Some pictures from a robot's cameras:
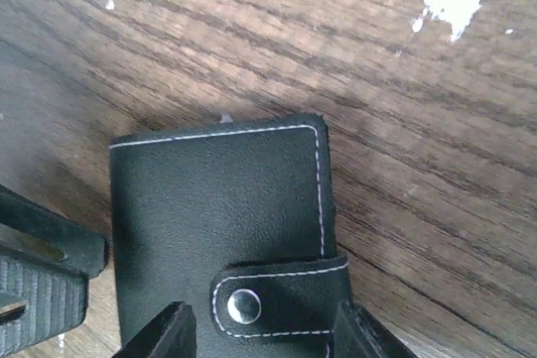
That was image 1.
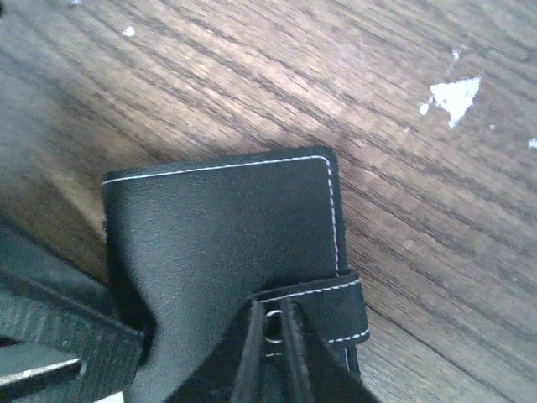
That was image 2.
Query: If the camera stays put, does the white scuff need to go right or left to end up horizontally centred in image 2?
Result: left
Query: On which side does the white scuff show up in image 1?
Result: right
